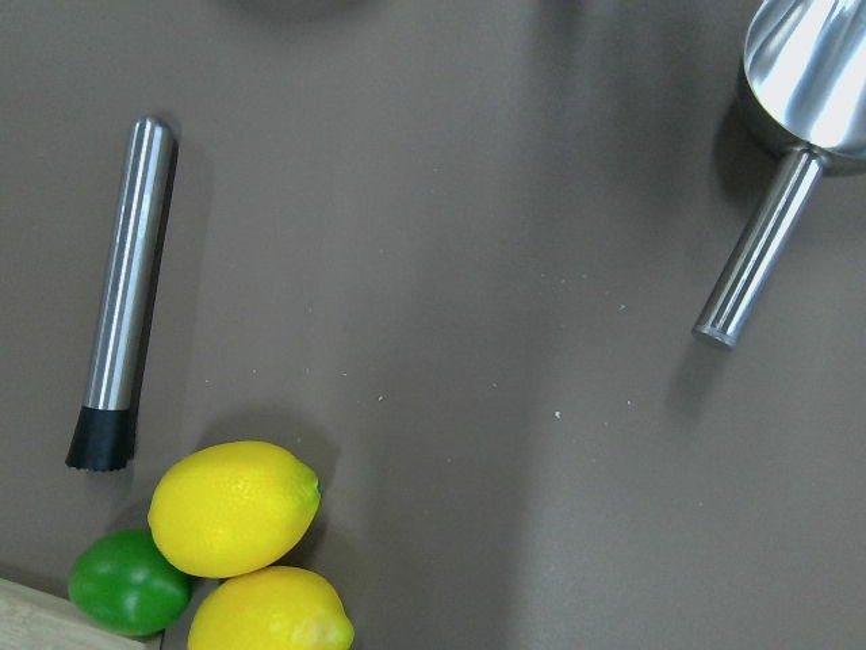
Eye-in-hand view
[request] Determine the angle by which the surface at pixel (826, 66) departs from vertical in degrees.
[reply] 83 degrees
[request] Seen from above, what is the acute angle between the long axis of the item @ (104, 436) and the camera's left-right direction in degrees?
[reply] 82 degrees
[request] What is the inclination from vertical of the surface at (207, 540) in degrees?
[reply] 79 degrees
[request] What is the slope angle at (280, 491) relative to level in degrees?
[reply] 43 degrees
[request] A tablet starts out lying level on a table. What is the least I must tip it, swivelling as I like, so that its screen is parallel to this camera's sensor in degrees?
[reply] 11 degrees
